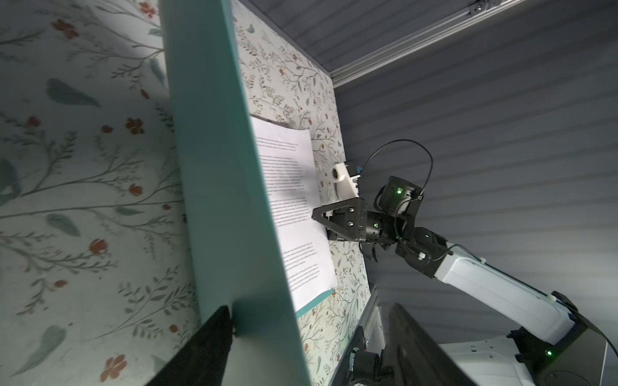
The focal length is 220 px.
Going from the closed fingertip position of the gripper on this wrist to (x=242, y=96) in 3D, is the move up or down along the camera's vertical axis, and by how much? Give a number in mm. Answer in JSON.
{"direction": "up", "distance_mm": 83}

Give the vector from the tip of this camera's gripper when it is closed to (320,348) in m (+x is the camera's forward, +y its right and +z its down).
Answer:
(0.342, 0.023, 0.242)

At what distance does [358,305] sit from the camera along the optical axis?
0.640 metres

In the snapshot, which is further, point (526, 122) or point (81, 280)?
point (526, 122)

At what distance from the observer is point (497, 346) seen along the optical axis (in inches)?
15.19

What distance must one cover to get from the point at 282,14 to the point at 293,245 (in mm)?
474

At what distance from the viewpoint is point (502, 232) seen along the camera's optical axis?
1.996ft

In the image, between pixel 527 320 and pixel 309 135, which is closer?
pixel 527 320

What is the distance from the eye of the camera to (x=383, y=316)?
2.643ft

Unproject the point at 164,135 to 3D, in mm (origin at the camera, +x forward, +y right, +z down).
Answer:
(236, -158, -58)

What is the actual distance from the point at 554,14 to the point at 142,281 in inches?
37.31

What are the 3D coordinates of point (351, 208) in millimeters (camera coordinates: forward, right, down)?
(351, 69, 23)

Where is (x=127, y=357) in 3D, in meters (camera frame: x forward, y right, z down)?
(0.184, -0.155, 0.131)

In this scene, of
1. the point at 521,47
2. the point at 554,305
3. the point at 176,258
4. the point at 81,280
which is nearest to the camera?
the point at 81,280

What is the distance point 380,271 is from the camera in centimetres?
79.3

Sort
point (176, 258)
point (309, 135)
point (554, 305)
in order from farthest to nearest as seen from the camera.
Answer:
point (309, 135)
point (554, 305)
point (176, 258)

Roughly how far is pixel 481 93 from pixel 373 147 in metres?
0.320

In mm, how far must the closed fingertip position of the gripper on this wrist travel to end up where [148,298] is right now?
189

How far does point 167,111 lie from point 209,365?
0.831 feet

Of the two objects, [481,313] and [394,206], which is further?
[481,313]

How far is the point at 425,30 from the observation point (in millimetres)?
631

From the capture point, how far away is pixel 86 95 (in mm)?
187

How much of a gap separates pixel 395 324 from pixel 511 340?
483mm

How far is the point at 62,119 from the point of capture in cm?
17.2

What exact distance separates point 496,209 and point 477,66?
0.380m

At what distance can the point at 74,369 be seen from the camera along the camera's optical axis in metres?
0.157

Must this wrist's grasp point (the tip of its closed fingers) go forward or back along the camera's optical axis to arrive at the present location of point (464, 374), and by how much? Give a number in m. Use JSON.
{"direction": "back", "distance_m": 0.034}
